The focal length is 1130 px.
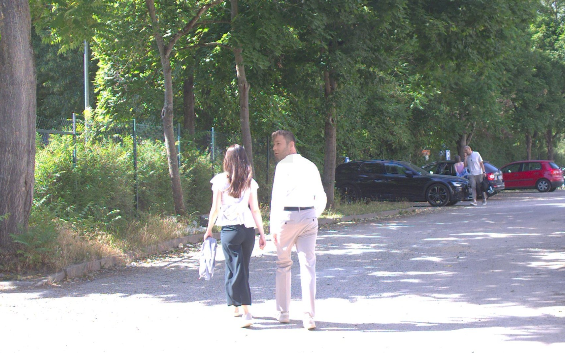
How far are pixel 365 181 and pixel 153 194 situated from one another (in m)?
15.9

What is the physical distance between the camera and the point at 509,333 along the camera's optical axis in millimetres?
9843

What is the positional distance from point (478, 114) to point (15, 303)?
40243 mm

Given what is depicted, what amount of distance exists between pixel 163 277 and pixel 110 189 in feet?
13.4

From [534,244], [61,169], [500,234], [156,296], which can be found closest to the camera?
[156,296]

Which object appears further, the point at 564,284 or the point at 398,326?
the point at 564,284

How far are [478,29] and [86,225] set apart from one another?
14.5 m

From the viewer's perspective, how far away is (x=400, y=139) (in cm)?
4321

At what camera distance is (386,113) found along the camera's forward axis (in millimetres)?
40315

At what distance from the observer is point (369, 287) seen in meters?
13.2

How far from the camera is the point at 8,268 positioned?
546 inches

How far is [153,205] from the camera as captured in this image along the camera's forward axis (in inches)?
828

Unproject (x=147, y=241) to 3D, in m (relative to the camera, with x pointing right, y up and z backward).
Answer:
(-2.10, -1.00, -17.56)

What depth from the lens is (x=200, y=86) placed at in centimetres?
3098

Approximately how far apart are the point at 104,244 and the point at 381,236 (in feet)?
22.2

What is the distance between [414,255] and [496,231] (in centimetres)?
498

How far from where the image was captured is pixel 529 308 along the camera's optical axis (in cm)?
1130

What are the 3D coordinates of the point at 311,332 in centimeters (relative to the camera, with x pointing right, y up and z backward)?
(26, -139, -1016)

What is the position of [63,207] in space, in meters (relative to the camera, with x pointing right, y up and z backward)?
(-3.30, -0.46, -17.02)

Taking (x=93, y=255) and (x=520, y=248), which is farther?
(x=520, y=248)

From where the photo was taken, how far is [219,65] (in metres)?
25.4

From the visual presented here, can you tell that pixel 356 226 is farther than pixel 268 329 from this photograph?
Yes

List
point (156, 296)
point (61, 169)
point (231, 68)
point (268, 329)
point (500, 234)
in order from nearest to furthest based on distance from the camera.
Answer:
point (268, 329)
point (156, 296)
point (61, 169)
point (500, 234)
point (231, 68)
